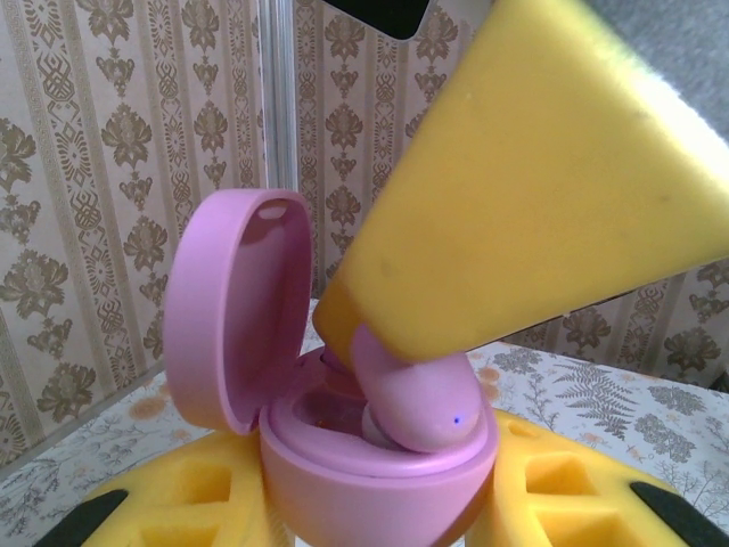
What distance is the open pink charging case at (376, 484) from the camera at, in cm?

5.6 cm

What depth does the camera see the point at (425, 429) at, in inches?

2.2 in

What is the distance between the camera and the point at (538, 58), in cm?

3.8 cm

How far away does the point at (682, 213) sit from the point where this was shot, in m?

0.037 m

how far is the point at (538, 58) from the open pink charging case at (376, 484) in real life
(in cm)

5.0 cm

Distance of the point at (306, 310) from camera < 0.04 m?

No

